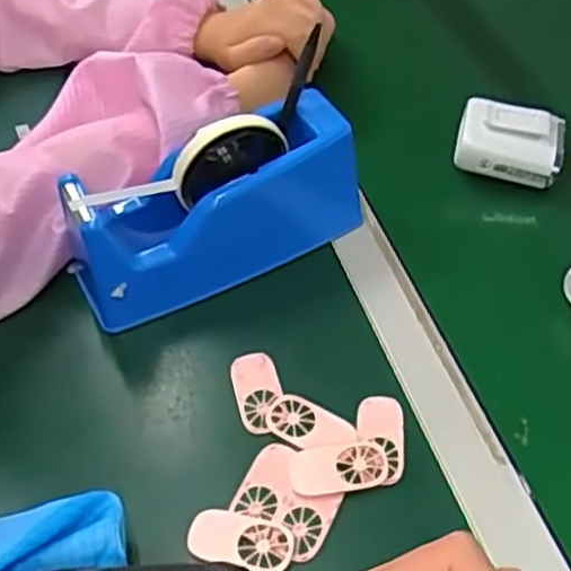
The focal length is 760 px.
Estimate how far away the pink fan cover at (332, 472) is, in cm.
44.8
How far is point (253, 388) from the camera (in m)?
0.484
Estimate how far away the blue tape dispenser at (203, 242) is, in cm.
53.0
